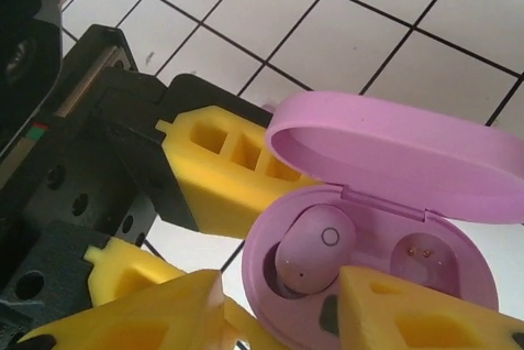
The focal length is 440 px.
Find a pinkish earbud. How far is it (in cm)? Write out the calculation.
Location: (307, 255)
Edge pixels: (287, 287), (343, 212)
Size in pixels = √((343 - 287)² + (287 - 212)²) = 94 px
True size ≈ 2.2 cm
Depth = focal length × true size / size in pixels = 440 × 2.2 / 94 = 10.3 cm
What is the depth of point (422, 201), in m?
0.11
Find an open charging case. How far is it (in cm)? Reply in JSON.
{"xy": [466, 286], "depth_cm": 9.8}
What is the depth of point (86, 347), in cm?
6.1
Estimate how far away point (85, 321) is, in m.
0.07
